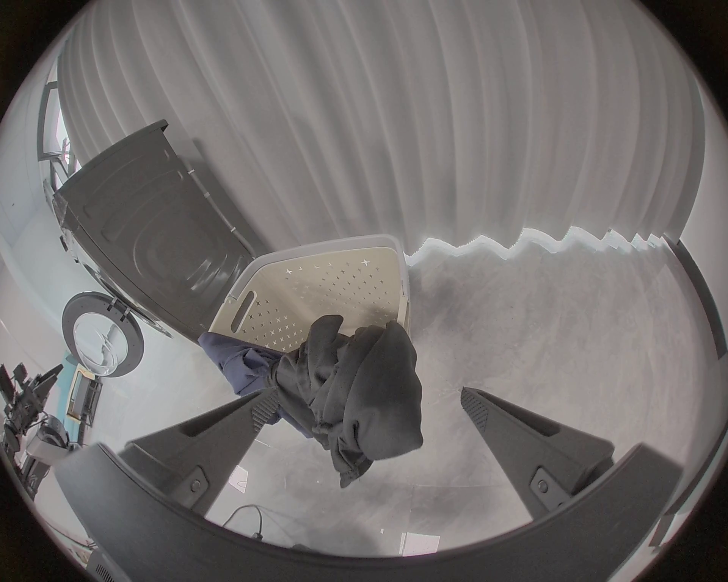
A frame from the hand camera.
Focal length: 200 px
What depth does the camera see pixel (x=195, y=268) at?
~48.8 centimeters
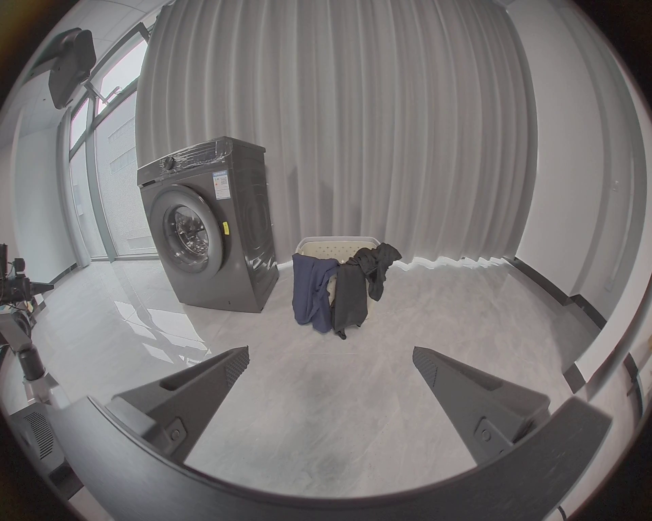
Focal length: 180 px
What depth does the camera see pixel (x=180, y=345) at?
~66.9 centimeters
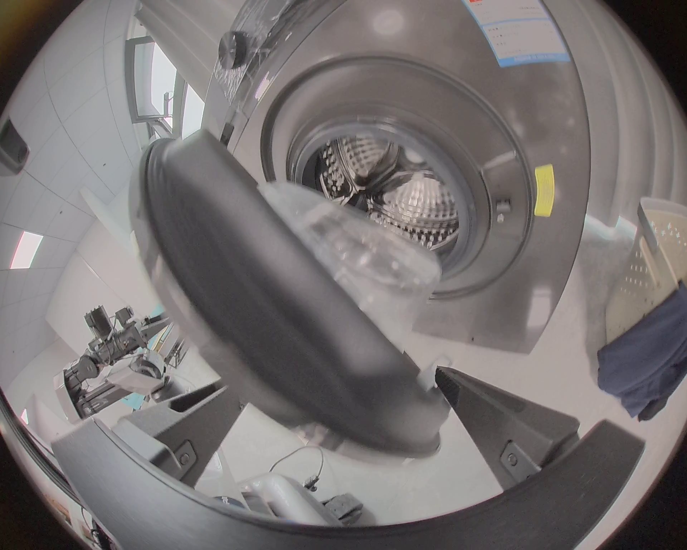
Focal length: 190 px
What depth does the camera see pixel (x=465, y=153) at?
~14.7 centimeters
